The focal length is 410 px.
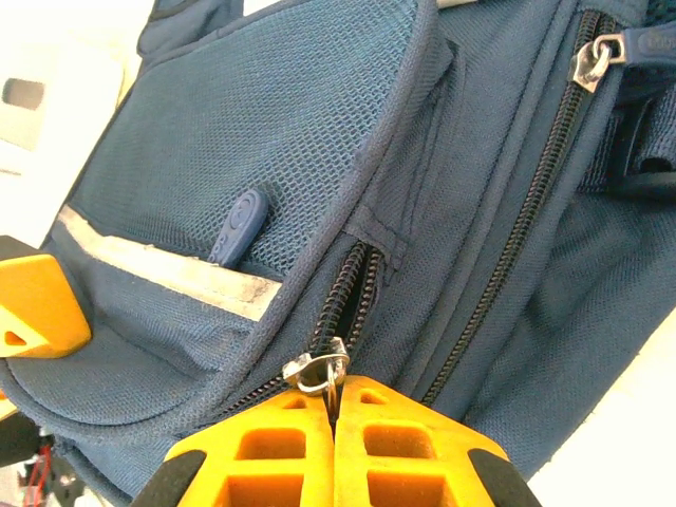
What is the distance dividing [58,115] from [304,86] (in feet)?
1.326

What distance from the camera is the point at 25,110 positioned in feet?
1.452

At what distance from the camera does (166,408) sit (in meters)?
0.103

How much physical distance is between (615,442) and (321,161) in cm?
16.9

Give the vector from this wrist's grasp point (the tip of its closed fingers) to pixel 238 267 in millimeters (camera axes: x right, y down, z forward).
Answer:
(-29, -31, 20)

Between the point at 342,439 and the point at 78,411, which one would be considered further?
the point at 78,411

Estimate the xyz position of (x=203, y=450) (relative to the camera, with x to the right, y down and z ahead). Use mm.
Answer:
(-21, 31, 63)

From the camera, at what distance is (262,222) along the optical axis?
113 millimetres

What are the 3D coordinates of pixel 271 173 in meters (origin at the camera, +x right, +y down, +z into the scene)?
(-0.020, -0.023, 0.120)

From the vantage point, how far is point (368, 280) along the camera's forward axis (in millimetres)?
96

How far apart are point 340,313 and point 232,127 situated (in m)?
0.083

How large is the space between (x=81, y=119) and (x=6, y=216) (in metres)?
0.244

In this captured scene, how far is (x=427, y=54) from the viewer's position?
107 millimetres

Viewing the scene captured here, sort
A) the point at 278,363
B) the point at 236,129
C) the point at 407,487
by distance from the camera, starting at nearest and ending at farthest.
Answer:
1. the point at 407,487
2. the point at 278,363
3. the point at 236,129

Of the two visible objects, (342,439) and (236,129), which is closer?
(342,439)

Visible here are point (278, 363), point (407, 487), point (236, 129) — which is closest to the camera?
point (407, 487)

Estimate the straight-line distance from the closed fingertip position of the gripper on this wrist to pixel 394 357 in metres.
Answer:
0.022

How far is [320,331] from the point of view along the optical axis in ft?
0.295

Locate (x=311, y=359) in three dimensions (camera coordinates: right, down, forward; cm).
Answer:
(-0.6, 2.2, 8.5)

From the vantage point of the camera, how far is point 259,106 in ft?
0.451

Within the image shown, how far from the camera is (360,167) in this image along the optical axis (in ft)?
0.318

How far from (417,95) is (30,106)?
1.639 ft

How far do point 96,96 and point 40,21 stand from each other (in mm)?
243

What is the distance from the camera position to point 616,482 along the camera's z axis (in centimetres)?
16.8

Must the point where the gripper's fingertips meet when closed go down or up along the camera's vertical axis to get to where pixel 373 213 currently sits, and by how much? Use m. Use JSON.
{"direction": "up", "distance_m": 0.045}

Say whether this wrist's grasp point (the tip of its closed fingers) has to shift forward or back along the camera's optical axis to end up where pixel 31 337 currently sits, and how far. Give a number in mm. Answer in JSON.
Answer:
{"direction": "forward", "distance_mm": 30}

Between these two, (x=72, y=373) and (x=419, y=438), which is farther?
(x=72, y=373)
